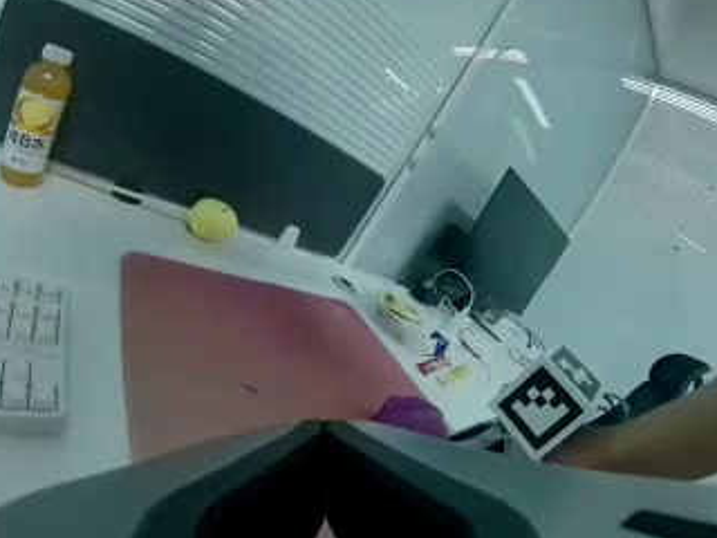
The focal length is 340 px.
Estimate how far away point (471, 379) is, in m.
0.69
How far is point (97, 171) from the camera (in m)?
0.50
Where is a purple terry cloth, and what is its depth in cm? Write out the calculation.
Location: (411, 413)
Endpoints: (383, 405), (444, 422)
Size in pixels = √((444 − 383)² + (422 − 405)²) = 63 px
True size ≈ 7.2 cm
Distance from the camera = focal length × true size / size in pixels = 340 × 7.2 / 63 = 38.9 cm
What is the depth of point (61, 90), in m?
0.35
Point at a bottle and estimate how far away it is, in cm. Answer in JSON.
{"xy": [43, 95], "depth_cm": 33.4}
